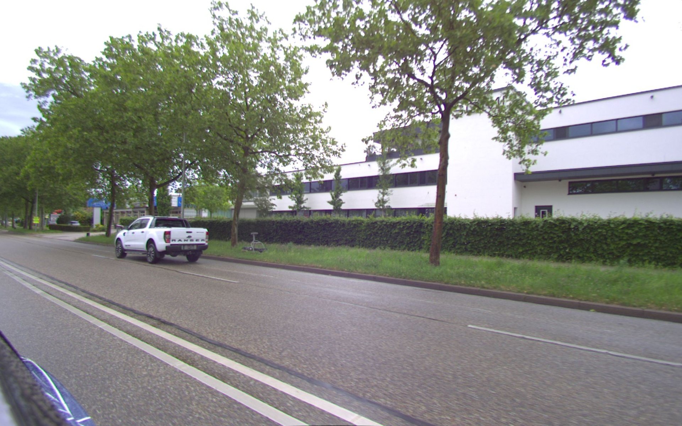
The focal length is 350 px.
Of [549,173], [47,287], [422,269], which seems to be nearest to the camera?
[47,287]

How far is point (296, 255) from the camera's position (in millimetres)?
13988

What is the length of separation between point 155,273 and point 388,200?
2653 cm

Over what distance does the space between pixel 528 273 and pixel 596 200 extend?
1905 cm

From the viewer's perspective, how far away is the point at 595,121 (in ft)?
79.1

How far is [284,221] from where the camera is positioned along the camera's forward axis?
73.6ft

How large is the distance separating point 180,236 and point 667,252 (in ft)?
51.0

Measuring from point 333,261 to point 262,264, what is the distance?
2.98 metres

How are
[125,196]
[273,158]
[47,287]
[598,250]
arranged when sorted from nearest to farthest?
1. [47,287]
2. [598,250]
3. [273,158]
4. [125,196]

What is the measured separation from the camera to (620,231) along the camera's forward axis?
462 inches

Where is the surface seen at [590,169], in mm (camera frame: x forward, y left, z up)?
(22516, -16220, 2603)

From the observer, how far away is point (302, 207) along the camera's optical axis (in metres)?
43.3

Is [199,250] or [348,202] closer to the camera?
[199,250]

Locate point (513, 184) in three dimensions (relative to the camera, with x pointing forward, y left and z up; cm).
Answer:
(2523, -1264, 192)

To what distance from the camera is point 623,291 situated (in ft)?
24.6

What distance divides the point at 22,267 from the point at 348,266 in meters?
10.7

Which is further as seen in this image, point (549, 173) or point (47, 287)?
point (549, 173)

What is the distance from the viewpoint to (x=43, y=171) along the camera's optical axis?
84.3ft

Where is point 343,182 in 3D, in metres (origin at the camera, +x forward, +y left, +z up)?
(36.98, -0.81, 2.99)

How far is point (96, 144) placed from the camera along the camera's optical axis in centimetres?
1897

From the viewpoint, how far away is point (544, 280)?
858 centimetres

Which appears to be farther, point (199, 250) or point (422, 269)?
point (199, 250)

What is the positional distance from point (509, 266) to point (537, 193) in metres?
18.9
